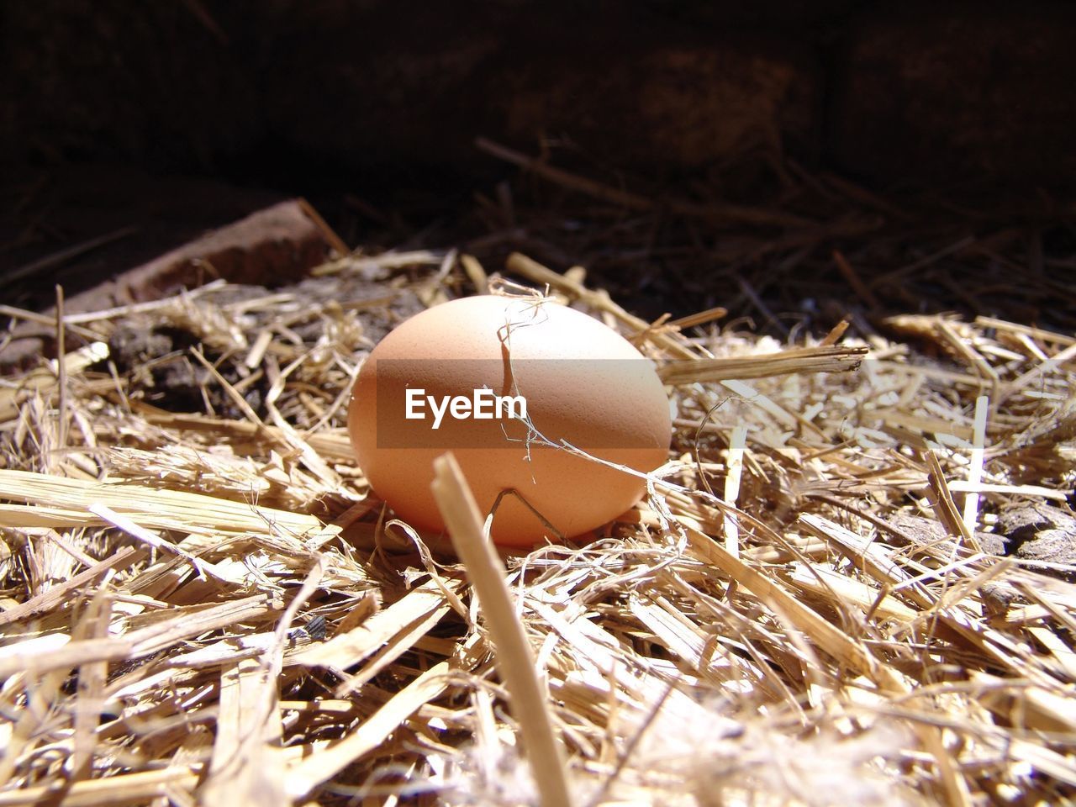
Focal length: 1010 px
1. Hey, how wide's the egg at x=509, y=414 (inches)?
Just about 1.7 inches.
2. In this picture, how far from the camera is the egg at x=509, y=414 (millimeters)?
Around 170 millimeters.
